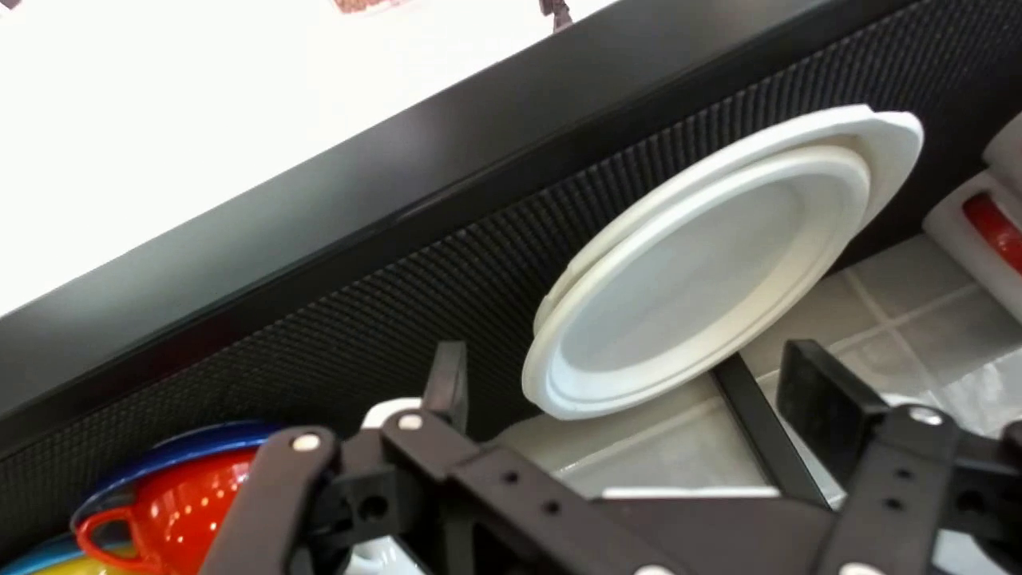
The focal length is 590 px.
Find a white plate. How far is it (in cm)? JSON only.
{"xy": [711, 270], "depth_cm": 35.1}
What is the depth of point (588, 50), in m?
0.221
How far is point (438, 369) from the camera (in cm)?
14.0
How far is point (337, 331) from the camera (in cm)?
27.0
